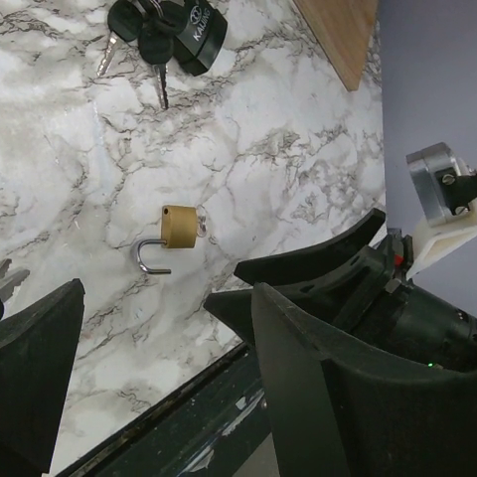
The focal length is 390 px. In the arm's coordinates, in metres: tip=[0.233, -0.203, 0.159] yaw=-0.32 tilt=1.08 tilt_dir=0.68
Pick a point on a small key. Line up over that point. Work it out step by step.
Small key: at (125, 20)
Where the gripper would land: (17, 266)
Gap right in the image ≈ 0.078 m
Gap up in the image ≈ 0.180 m
Image right, in the arm's axes = (cos(yaw), sin(yaw)) = (cos(-0.32), sin(-0.32)) = (0.949, -0.315)
Image up, in the arm's axes = (-sin(yaw), cos(yaw)) = (0.315, 0.949)
Move = gap right × image right + gap up × image up = 0.078 × (0.949, -0.315) + 0.180 × (0.315, 0.949) = (0.131, 0.146) m
New position = tip + move = (0.233, -0.203) + (0.131, 0.146) = (0.364, -0.057) m
Length of the move = √(0.131² + 0.146²) = 0.196 m
Lined up before the move (within 0.02 m)? 0.196 ≥ 0.02, so no
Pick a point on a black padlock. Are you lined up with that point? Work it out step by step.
Black padlock: at (198, 44)
Where the gripper would land: (17, 266)
Gap right in the image ≈ 0.138 m
Gap up in the image ≈ 0.175 m
Image right, in the arm's axes = (cos(yaw), sin(yaw)) = (cos(-0.32), sin(-0.32)) = (0.949, -0.315)
Image up, in the arm's axes = (-sin(yaw), cos(yaw)) = (0.315, 0.949)
Move = gap right × image right + gap up × image up = 0.138 × (0.949, -0.315) + 0.175 × (0.315, 0.949) = (0.186, 0.123) m
New position = tip + move = (0.233, -0.203) + (0.186, 0.123) = (0.419, -0.080) m
Length of the move = √(0.186² + 0.123²) = 0.223 m
Lined up (within 0.02 m)? 0.223 ≥ 0.02, so no
